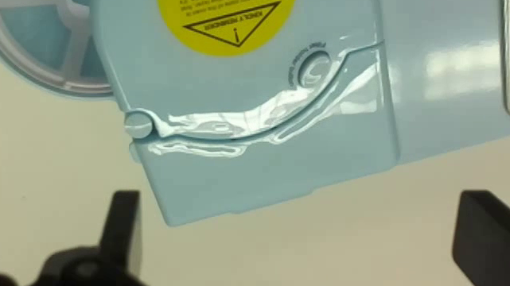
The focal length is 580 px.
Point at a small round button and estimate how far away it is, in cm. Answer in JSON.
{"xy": [316, 65], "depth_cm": 29.0}
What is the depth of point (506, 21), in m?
0.289
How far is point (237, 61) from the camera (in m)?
0.290
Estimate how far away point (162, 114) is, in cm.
30.5
